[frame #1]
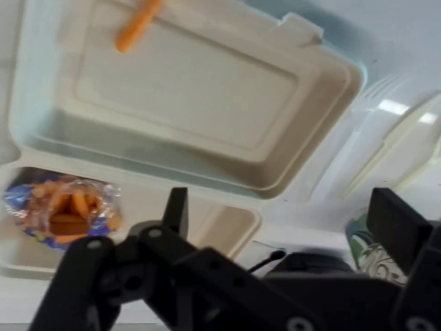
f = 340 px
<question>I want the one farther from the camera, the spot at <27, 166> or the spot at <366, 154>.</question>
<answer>spot at <366, 154></answer>
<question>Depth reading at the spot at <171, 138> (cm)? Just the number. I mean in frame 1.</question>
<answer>28.6</answer>
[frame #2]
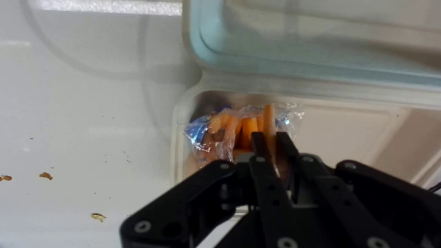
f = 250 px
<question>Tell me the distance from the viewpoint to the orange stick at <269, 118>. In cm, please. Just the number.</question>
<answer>17.5</answer>
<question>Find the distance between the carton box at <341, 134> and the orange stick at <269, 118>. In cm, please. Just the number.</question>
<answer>11.4</answer>
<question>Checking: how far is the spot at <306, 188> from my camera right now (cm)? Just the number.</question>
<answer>11.0</answer>
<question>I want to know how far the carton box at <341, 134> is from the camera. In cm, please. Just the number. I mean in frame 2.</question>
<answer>25.0</answer>
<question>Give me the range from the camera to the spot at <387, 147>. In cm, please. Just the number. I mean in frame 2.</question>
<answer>26.1</answer>
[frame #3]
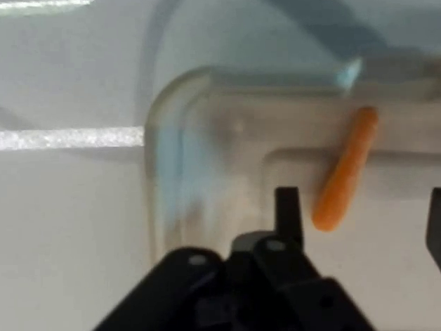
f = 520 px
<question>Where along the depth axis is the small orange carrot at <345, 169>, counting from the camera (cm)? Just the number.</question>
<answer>17.3</answer>
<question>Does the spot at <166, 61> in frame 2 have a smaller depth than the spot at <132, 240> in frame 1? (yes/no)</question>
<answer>No</answer>
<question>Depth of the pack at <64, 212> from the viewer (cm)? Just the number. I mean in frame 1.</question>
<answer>30.7</answer>
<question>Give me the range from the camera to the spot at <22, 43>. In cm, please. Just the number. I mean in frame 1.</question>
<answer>18.7</answer>
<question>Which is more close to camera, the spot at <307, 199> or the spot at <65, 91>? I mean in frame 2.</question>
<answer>spot at <307, 199></answer>
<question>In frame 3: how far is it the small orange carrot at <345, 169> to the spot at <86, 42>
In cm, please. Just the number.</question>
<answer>9.6</answer>
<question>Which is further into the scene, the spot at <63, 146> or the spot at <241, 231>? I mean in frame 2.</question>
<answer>spot at <63, 146></answer>
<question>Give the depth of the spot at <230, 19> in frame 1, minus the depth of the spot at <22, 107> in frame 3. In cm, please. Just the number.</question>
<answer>3.8</answer>
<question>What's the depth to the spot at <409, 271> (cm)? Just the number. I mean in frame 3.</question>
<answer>19.3</answer>
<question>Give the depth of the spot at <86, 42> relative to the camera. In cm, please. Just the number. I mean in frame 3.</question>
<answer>17.4</answer>
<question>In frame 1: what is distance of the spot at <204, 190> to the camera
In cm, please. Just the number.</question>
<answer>28.9</answer>
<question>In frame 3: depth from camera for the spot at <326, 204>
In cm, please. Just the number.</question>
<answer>17.8</answer>
